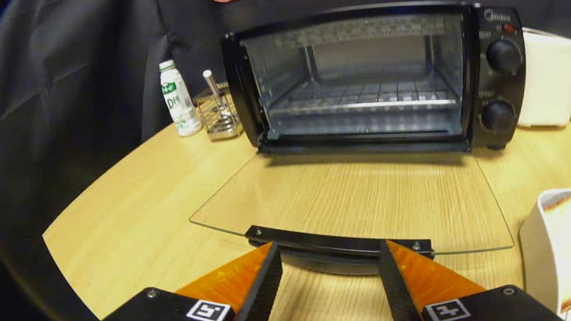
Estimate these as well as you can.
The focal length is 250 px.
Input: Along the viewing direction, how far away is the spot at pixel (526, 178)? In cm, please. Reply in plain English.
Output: Maybe 16.8 centimetres.
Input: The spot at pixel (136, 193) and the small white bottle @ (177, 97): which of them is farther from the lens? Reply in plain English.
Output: Farther: the small white bottle @ (177, 97)
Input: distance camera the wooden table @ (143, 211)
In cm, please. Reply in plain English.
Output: The wooden table @ (143, 211) sits about 31.9 centimetres away.
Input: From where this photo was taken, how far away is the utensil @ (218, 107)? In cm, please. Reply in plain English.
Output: Estimated at 42.4 centimetres.
